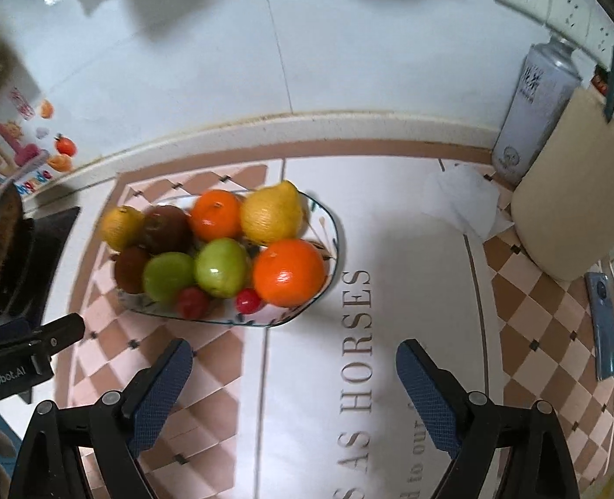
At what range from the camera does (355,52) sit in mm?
262

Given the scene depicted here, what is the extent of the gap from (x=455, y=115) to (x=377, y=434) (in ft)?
1.38

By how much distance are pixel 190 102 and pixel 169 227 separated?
0.20 meters

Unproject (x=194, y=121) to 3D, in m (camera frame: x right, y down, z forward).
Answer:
(-0.168, -0.200, 0.356)

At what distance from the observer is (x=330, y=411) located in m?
0.21

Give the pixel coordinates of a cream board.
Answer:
(574, 196)

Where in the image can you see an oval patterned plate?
(330, 218)

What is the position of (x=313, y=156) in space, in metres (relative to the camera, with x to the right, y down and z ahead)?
(0.010, -0.132, 0.366)

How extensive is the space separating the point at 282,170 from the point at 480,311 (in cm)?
30.2

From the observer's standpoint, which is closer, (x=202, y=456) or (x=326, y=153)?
(x=202, y=456)

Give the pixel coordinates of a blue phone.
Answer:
(603, 324)

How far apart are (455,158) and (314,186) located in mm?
220

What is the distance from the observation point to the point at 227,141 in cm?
37.9

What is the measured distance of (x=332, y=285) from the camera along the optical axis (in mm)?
272

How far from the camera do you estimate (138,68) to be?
0.832ft

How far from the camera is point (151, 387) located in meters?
0.07

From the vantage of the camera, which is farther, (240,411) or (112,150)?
(112,150)

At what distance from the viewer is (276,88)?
1.034 feet

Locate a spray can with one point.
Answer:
(531, 109)

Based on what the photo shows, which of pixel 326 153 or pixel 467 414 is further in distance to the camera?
pixel 326 153

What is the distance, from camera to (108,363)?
0.25 metres
